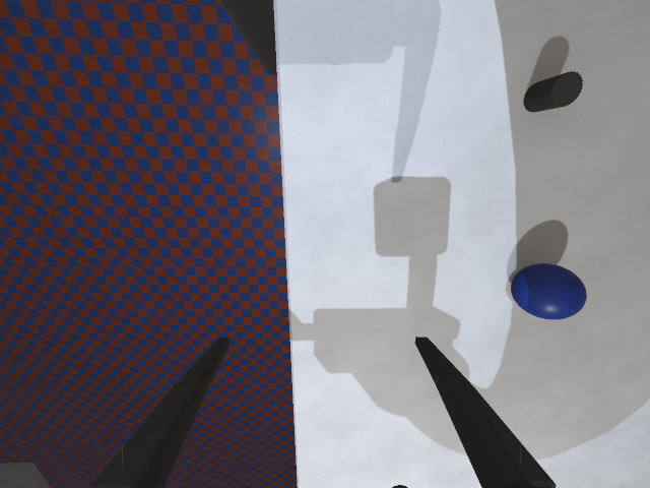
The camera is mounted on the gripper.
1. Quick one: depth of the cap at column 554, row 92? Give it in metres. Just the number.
0.124
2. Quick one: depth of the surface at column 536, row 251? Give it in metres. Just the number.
0.177
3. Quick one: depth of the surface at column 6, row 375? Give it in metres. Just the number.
1.094
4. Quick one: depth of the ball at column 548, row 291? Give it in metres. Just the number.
0.152
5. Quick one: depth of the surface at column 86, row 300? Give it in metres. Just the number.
0.961
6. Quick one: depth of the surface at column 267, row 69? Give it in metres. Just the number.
0.667
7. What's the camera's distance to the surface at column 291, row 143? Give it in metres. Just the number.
0.147
